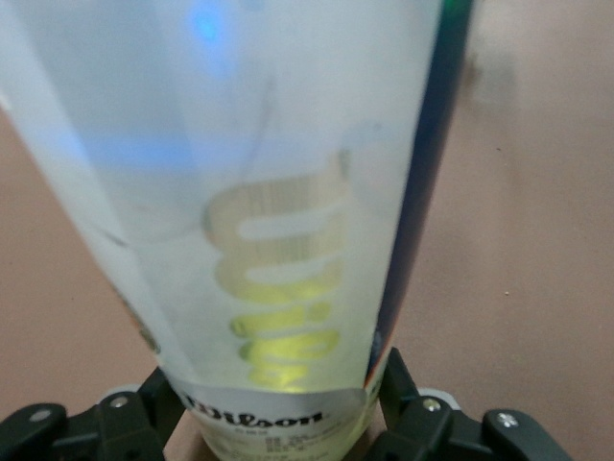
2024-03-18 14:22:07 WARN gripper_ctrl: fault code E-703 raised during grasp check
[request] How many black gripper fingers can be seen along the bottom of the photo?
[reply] Two
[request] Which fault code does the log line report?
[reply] The log line reports fault code E-703.
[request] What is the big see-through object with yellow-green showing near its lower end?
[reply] A clear plastic tube
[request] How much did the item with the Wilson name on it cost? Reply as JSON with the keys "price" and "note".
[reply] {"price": null, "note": "The price can't be told from the photo."}
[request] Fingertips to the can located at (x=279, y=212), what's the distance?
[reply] Something like 117 mm.
